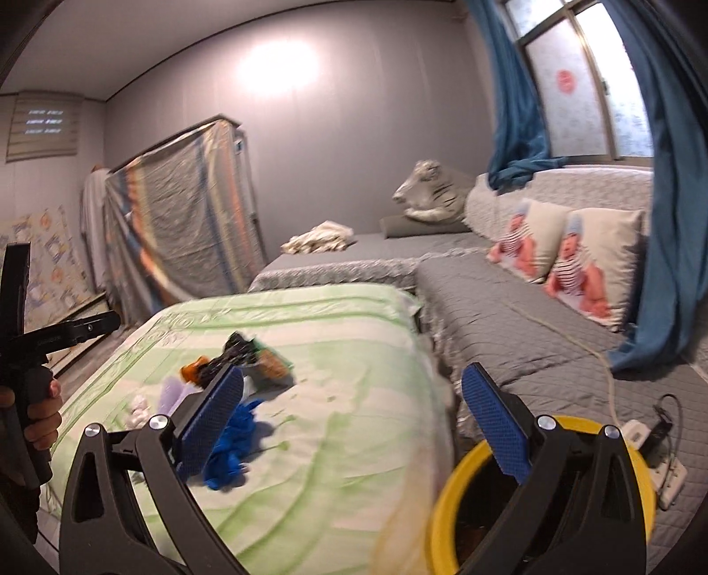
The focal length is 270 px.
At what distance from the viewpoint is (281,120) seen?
2051 mm

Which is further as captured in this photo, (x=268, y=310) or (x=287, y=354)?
(x=268, y=310)

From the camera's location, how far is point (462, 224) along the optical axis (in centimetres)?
200.3

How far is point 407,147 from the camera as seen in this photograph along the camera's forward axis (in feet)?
6.917

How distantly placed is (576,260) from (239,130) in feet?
8.196

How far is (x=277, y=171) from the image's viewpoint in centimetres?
220.6

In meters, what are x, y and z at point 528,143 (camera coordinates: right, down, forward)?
(1.168, -0.962, 1.356)

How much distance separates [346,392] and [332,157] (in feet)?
7.281

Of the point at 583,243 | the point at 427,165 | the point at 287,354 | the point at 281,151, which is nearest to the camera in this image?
the point at 287,354

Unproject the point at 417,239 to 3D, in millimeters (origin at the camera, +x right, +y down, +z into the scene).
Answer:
(469, -357, 1945)

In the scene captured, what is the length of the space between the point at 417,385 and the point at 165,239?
233.5cm

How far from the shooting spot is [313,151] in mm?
2146

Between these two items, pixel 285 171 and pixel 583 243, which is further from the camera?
pixel 285 171

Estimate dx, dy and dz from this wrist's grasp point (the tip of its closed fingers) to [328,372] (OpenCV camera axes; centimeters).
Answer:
(-3.9, 8.9, 25.9)

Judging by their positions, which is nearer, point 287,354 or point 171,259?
point 287,354

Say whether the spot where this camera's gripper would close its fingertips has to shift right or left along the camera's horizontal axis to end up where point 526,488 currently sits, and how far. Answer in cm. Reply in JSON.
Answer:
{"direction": "right", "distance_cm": 3.9}

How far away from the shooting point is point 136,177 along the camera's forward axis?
5.584 feet

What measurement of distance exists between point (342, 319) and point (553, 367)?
0.491 meters

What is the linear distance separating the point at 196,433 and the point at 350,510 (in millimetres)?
197

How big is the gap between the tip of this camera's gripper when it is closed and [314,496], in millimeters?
177

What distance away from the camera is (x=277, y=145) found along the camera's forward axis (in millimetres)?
2130

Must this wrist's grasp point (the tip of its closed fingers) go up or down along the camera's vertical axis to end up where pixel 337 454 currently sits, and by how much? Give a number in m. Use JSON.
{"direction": "down", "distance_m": 0.138}

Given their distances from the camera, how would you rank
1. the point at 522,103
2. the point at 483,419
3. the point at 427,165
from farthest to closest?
the point at 427,165 > the point at 522,103 > the point at 483,419

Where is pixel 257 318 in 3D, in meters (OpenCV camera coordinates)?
(-0.228, 0.073, 0.615)

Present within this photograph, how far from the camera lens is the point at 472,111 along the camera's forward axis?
195.1cm

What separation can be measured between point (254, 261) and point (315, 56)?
198.8 centimetres

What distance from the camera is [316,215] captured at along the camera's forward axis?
232.1 centimetres
